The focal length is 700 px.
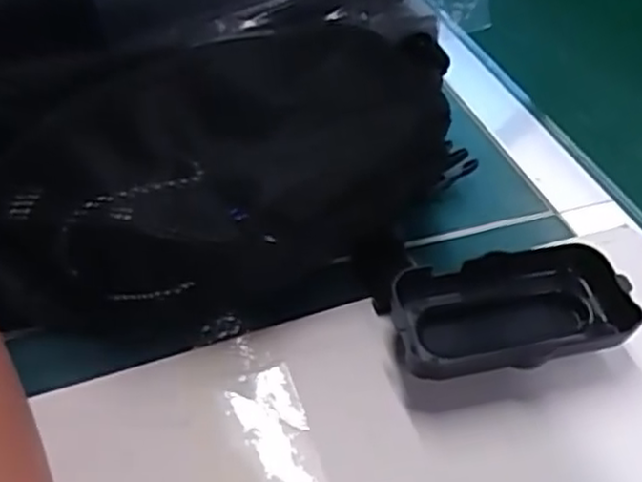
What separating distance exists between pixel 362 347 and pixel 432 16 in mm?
237

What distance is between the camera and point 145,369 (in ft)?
1.034

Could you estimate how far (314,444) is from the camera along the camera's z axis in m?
0.296

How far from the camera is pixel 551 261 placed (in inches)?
13.46

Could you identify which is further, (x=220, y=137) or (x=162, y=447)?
(x=220, y=137)

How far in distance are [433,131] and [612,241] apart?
11.6 cm

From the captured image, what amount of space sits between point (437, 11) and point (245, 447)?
0.993 feet

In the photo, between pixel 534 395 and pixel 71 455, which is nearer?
pixel 71 455

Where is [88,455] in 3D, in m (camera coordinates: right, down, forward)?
(-0.091, 0.084, 0.284)

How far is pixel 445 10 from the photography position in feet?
1.483

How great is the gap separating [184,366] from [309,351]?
0.056 meters

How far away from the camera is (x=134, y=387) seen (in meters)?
0.308

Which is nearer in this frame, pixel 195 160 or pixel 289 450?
pixel 289 450

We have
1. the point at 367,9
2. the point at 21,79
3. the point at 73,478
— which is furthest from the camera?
the point at 367,9

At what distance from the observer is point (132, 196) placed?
1.035ft

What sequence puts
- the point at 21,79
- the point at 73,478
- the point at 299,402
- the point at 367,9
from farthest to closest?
1. the point at 367,9
2. the point at 21,79
3. the point at 299,402
4. the point at 73,478

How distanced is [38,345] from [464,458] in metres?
0.193

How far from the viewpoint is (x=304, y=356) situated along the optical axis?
1.060 ft

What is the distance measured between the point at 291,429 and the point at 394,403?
4.6cm

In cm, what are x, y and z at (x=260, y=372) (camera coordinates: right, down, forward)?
(-2.6, 5.7, 31.3)

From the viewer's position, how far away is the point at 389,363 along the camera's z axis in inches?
12.68

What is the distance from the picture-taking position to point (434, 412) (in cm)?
30.8

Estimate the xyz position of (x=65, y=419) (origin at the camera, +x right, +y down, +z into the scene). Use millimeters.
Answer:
(-104, 72, 294)
